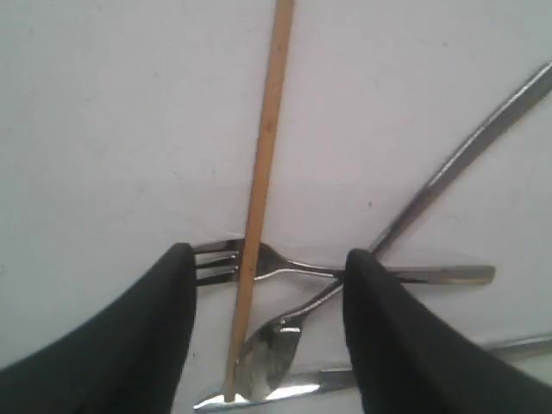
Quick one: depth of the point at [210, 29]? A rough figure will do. 16 centimetres.
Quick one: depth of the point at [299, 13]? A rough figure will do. 17 centimetres.
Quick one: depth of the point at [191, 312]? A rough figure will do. 10 centimetres.
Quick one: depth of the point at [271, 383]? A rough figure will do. 22 centimetres.
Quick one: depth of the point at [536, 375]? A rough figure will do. 24 centimetres.
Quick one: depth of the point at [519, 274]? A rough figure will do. 22 centimetres.
